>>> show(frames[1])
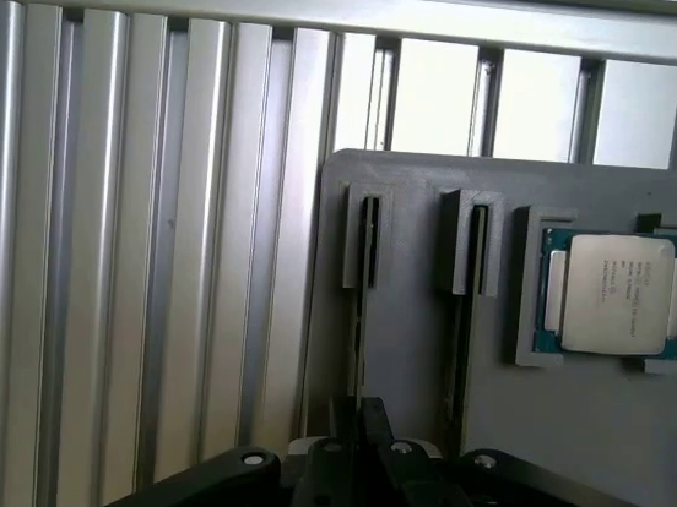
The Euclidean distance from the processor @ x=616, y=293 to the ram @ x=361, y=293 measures 0.090m.
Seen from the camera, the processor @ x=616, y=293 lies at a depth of 0.171m.
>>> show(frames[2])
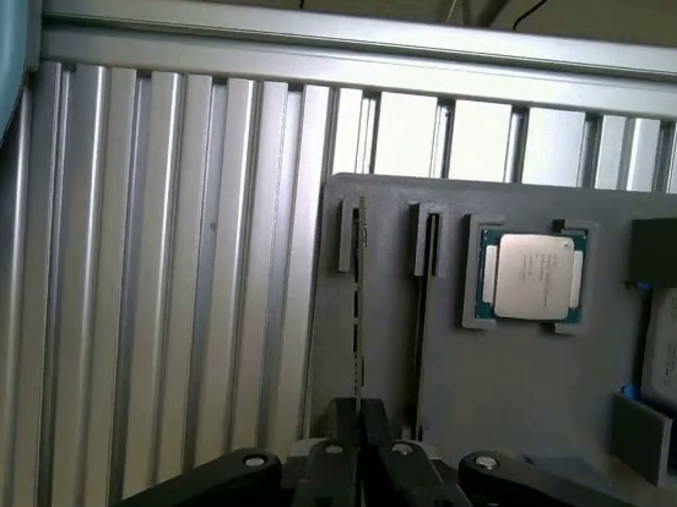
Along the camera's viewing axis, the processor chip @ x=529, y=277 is 0.241m out.
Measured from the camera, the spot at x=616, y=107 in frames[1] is 0.192m away.
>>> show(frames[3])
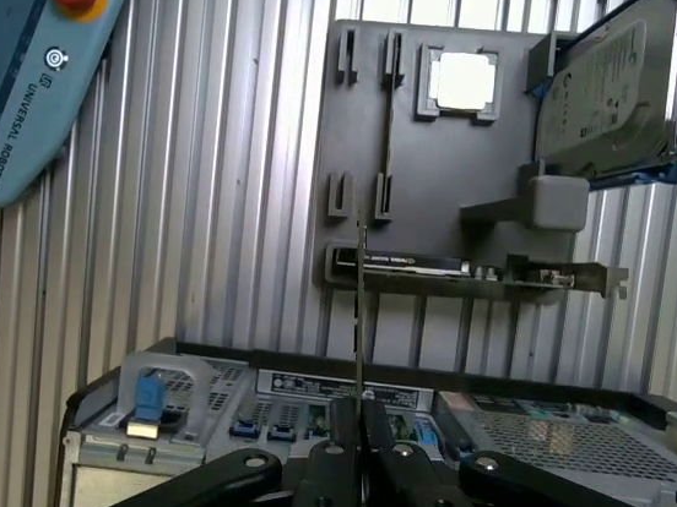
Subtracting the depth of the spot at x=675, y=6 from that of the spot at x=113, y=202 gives 0.130m.
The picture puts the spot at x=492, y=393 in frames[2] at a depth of 0.254m.
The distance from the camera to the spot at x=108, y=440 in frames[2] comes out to 0.252m.
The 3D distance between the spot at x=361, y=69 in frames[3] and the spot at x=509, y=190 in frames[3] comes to 0.154m.
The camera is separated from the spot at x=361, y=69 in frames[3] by 0.393m.
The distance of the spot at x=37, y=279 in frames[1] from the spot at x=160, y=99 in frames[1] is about 0.085m.
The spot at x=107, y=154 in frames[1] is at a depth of 0.183m.
